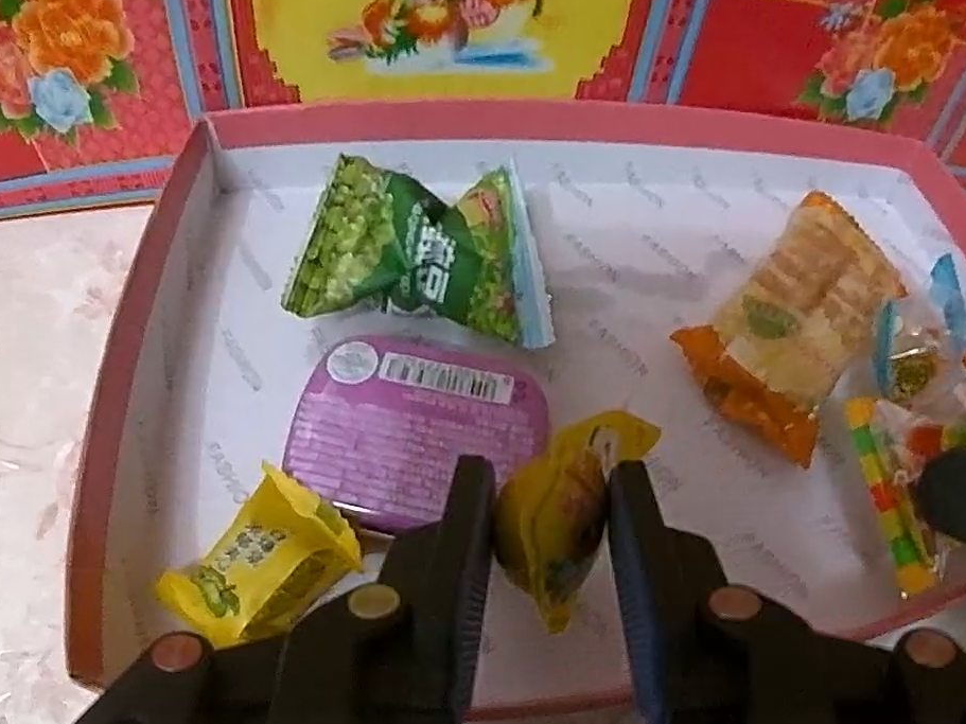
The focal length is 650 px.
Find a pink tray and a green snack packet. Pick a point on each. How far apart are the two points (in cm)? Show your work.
Pink tray: at (655, 211), depth ~ 22.7 cm
Green snack packet: at (390, 244), depth ~ 16.2 cm
Difference across the image ~ 8.1 cm
Depth difference = 22.7 - 16.2 = 6.5 cm
Distance = sqrt(difference across the image**2 + depth difference**2) = sqrt(8.1**2 + 6.5**2) = 10.4 cm
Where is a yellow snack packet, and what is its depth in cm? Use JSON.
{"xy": [549, 516], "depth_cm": 10.3}
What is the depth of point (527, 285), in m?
0.17
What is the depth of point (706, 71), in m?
0.21
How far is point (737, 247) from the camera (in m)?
0.22
